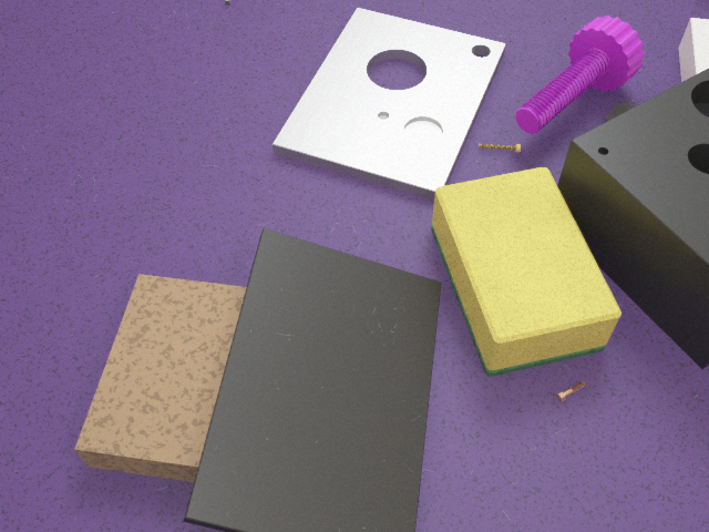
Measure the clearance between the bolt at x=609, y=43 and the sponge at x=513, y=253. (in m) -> approx. 0.046m
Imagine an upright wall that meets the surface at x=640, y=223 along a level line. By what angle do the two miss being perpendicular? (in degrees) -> approx. 90°
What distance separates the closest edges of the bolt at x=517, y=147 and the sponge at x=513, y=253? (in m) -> approx. 0.045m
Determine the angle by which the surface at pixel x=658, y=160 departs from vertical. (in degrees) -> approx. 90°
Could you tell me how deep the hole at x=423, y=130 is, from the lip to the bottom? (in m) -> approx. 0.004m
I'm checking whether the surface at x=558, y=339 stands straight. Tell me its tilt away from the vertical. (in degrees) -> approx. 0°
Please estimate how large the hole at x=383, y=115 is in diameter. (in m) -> approx. 0.008m
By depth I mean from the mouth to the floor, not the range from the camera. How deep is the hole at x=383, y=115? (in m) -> approx. 0.004m
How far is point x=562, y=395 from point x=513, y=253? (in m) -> approx. 0.080m
